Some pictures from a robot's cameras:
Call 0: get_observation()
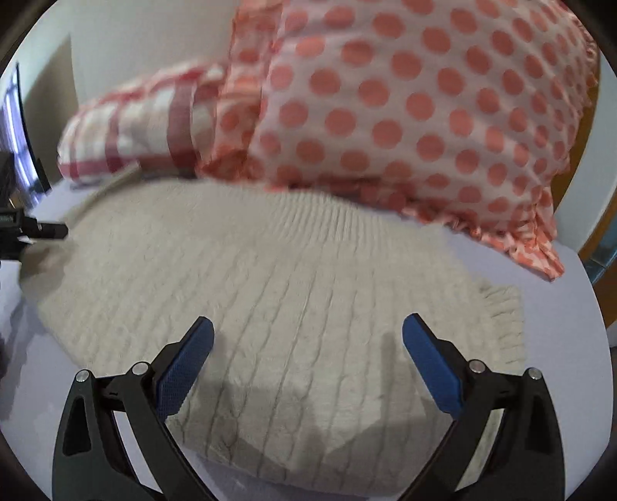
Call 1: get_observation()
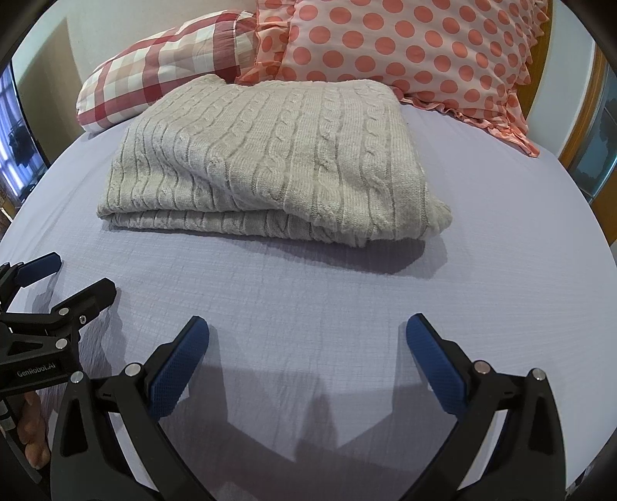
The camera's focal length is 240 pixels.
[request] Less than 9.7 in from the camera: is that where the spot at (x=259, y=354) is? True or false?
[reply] True
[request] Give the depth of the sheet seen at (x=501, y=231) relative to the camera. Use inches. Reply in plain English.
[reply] Around 5 in.
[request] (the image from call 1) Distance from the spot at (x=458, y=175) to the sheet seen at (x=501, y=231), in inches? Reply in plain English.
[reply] Estimated: 3 in.
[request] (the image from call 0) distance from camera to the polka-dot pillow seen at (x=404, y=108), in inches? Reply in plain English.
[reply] The depth is 7 in.
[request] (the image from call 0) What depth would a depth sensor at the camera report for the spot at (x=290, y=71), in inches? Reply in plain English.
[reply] 7 in from the camera.
